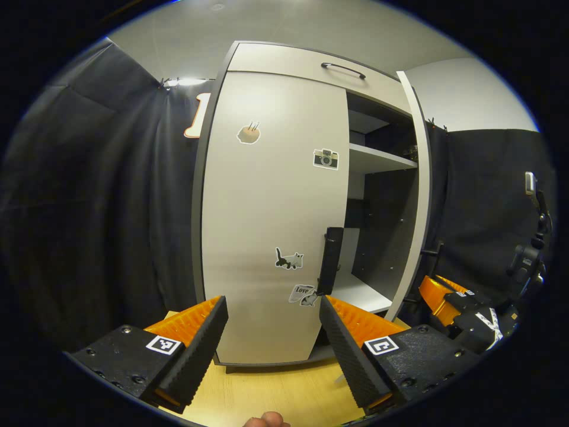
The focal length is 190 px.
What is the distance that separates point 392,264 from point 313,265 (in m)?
0.31

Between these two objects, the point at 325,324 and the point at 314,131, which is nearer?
the point at 325,324

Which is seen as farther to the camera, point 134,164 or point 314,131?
point 134,164

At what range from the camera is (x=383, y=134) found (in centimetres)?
51.5

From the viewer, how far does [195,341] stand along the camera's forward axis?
0.07 meters

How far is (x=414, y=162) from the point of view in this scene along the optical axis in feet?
1.28

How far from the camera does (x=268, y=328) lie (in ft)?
1.07

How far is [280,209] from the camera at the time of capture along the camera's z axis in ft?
0.99

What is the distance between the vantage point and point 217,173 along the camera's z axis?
273mm

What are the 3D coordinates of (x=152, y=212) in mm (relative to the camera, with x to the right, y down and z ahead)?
(-627, -11, 748)

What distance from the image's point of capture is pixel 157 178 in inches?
29.12

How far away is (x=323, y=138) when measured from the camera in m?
0.30

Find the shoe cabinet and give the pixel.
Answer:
(304, 65)

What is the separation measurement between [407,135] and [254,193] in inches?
18.30

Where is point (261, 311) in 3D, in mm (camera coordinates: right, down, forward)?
(-41, 211, 317)

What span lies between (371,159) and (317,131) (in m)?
0.20

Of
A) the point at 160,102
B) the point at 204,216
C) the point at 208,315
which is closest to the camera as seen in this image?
the point at 208,315

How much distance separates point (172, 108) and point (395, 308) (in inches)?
51.68
